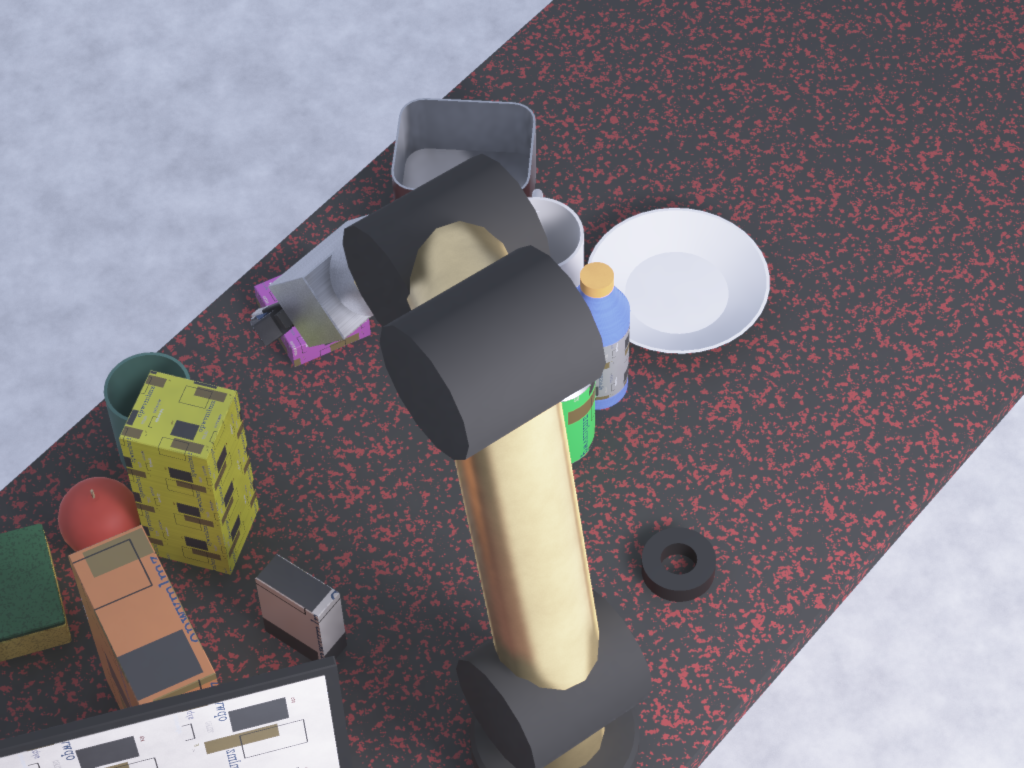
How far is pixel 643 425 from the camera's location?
2.28m

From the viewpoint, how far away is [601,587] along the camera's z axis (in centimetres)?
217.9

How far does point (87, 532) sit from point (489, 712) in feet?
1.36

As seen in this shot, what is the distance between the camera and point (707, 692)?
2117 millimetres

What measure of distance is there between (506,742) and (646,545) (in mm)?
274

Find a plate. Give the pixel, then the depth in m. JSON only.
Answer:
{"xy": [685, 278], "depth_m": 2.370}

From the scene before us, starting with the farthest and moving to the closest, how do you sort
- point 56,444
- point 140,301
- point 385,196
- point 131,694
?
1. point 140,301
2. point 385,196
3. point 56,444
4. point 131,694

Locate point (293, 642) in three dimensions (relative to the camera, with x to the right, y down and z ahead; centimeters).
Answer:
(-18.7, 22.2, 213.7)

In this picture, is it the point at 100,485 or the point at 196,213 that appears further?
the point at 196,213

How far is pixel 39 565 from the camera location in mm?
2158

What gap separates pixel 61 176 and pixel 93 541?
135.8 cm

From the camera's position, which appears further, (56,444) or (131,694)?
(56,444)

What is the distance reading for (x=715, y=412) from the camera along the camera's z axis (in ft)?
7.50

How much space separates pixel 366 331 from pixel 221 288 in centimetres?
100.7

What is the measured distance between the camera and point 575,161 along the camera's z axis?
8.079 feet

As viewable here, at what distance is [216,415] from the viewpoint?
6.787 feet

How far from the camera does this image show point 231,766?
5.551 ft

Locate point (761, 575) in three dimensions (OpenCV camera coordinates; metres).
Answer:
(0.218, 0.168, 2.183)
